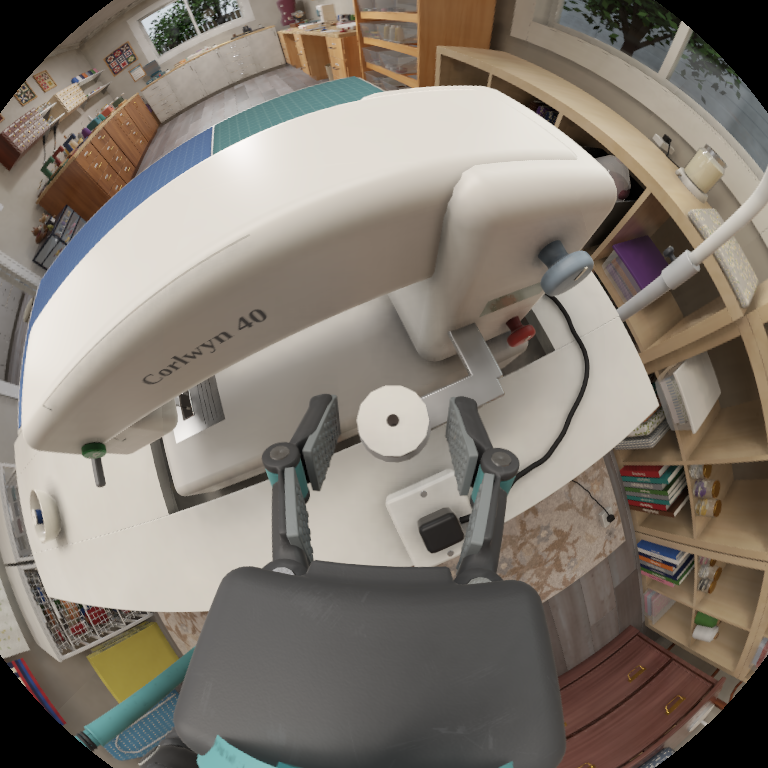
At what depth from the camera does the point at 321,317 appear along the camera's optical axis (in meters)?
0.14

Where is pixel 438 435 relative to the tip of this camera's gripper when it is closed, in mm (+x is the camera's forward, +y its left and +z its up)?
(117, -46, -25)

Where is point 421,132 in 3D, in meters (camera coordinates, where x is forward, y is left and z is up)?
(0.088, -0.016, 0.110)

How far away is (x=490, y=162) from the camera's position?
0.277 ft

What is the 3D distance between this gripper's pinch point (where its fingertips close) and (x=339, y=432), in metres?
0.03

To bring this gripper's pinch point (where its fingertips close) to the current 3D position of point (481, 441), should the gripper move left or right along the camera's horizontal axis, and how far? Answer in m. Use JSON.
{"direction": "right", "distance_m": 0.034}

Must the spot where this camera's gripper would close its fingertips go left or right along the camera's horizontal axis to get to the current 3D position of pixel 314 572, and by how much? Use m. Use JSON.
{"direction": "left", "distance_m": 0.019}

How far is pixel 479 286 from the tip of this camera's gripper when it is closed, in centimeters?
8.8

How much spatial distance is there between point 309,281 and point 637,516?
1.51m

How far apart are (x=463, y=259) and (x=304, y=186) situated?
0.243 feet

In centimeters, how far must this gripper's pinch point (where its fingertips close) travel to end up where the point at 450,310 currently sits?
8.2

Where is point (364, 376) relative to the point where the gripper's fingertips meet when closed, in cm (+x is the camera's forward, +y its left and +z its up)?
(13.3, 2.2, 2.9)

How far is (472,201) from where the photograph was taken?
87 mm

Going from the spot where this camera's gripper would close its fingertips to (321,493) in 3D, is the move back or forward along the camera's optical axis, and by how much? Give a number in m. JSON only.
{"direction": "forward", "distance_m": 0.111}

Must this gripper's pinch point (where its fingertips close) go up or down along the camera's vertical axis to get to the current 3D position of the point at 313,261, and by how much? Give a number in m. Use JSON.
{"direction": "up", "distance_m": 0.067}

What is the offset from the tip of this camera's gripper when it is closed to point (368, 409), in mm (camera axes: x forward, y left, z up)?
(-5, 11, 10)

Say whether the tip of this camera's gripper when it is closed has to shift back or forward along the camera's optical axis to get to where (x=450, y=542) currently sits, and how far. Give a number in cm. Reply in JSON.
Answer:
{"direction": "forward", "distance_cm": 4.2}

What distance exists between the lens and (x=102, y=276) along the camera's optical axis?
85mm

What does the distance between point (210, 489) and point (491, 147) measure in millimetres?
396

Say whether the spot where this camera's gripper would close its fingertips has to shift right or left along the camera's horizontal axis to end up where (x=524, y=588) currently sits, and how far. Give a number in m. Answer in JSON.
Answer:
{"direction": "right", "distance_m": 0.025}
